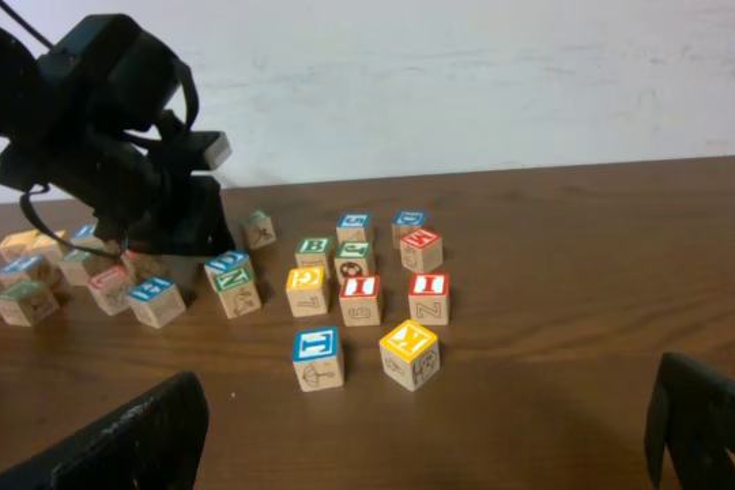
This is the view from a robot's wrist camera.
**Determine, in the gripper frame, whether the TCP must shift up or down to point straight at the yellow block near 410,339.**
down

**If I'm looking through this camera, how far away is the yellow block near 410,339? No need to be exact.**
30 cm

